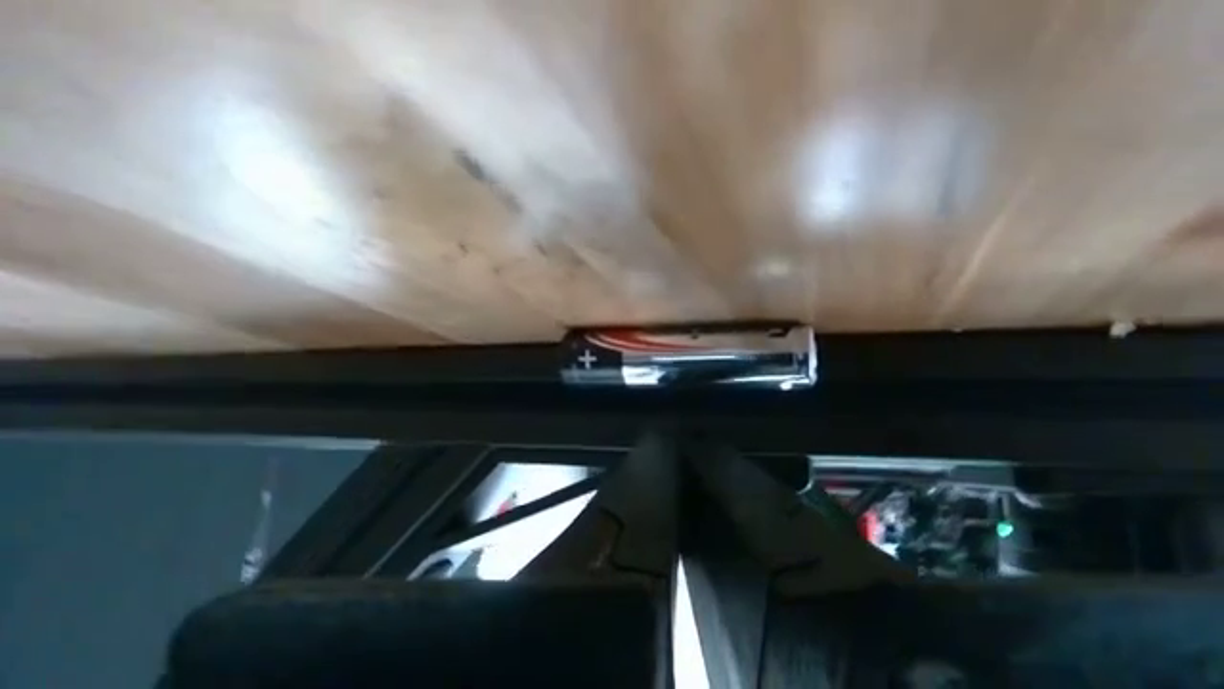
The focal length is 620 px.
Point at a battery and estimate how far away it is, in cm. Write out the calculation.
Pixel: (685, 355)
Opposite edges: (563, 357), (815, 357)
Size in the image = 815 - 563 = 252 px
True size ≈ 4.4 cm
Depth = focal length * true size / size in the image = 620 * 4.4 / 252 = 10.8 cm
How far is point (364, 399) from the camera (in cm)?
14.4
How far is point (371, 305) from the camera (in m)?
0.101
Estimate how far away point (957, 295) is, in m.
0.085
